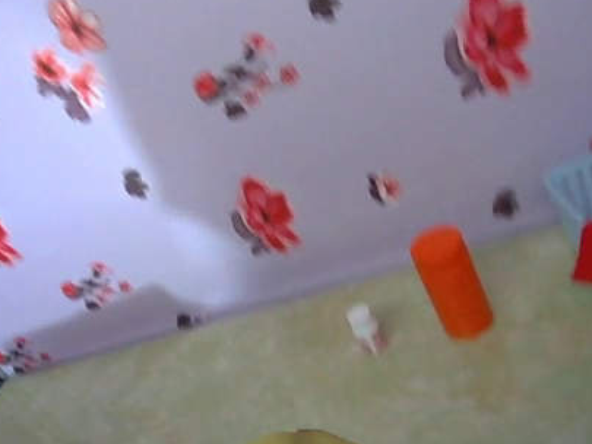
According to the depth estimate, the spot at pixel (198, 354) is 75.7 centimetres from the camera.
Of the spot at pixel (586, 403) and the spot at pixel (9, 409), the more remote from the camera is the spot at pixel (9, 409).
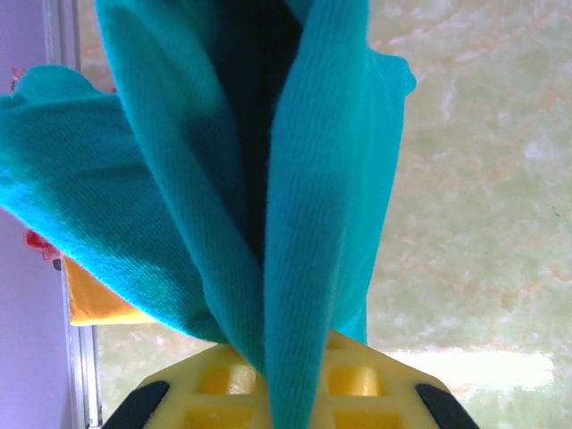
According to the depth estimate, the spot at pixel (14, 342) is 37.1 centimetres from the camera.
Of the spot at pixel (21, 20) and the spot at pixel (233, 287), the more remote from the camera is the spot at pixel (21, 20).
